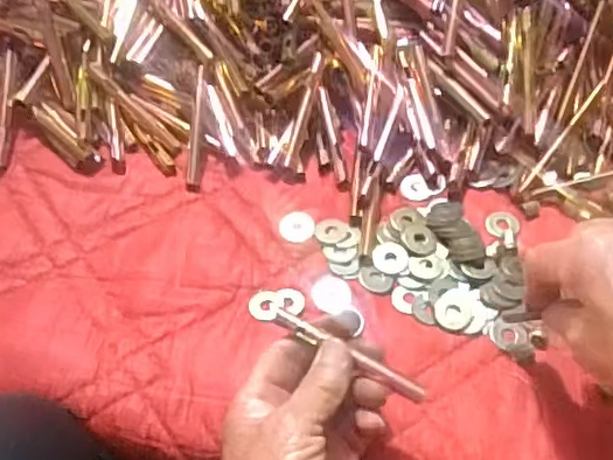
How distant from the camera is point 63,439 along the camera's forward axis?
379 millimetres

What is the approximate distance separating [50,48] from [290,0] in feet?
0.605

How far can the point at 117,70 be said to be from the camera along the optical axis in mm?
529

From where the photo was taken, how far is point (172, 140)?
1.696 ft

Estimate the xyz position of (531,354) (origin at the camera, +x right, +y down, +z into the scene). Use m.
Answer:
(0.132, 0.073, 0.414)

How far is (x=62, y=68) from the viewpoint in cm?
54.0

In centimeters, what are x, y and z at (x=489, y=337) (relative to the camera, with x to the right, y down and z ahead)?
(10.9, 6.5, 42.2)

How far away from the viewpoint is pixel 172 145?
51.6cm

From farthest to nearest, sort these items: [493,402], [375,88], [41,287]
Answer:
1. [375,88]
2. [41,287]
3. [493,402]

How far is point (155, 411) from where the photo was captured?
0.396 meters

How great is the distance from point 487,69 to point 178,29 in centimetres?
23.3

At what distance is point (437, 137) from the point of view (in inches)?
19.50

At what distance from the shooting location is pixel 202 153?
50.9 centimetres

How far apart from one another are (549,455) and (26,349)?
30.1 centimetres

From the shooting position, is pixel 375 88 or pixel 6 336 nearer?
pixel 6 336

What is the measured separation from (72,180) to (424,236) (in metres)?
0.250

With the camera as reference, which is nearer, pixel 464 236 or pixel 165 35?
pixel 464 236

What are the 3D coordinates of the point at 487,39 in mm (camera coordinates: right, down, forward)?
(130, -137, 507)

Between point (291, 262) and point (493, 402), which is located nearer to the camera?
point (493, 402)

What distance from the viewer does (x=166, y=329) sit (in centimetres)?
42.8

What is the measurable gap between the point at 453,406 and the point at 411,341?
0.045m

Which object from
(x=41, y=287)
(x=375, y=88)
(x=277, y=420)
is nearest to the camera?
(x=277, y=420)

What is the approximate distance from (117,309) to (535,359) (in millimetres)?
255
